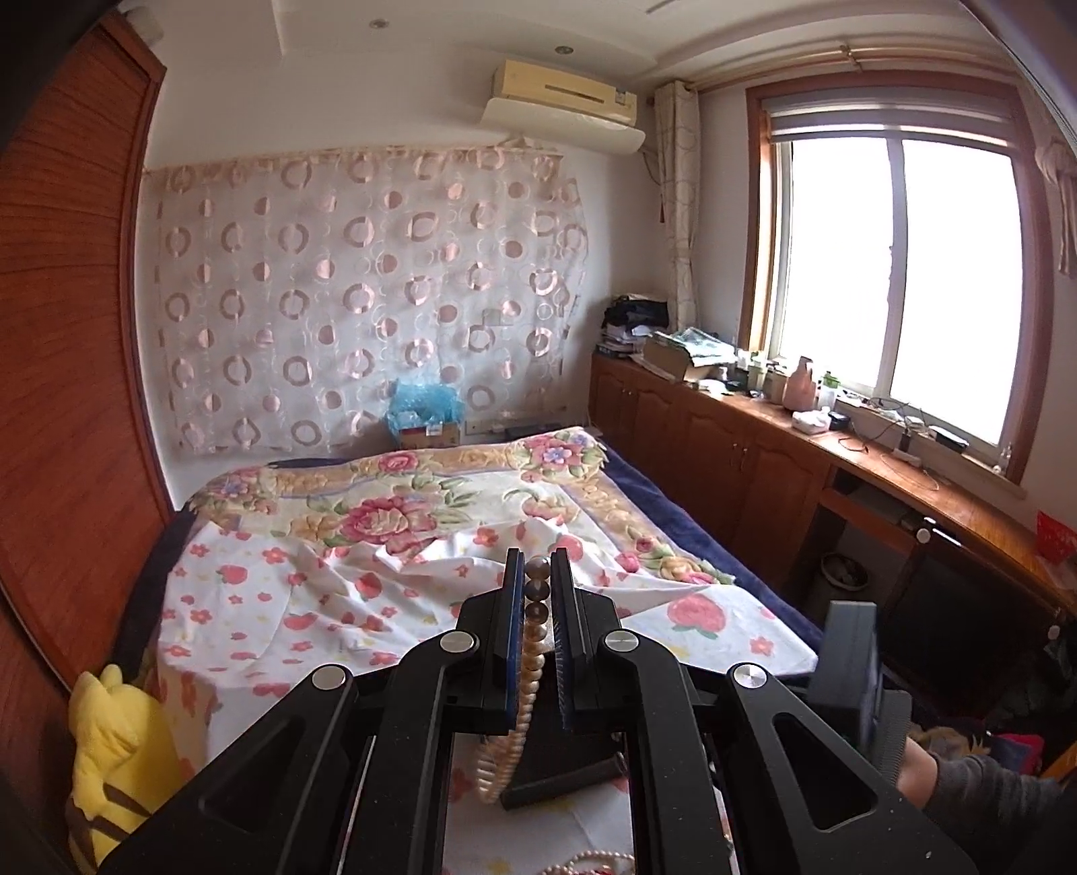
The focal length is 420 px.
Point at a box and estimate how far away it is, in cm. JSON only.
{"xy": [439, 435], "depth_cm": 187.5}
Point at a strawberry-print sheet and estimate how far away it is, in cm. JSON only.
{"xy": [349, 563], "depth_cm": 87.3}
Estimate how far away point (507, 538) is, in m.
1.016
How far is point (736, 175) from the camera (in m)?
1.561
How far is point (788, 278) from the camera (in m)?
1.591
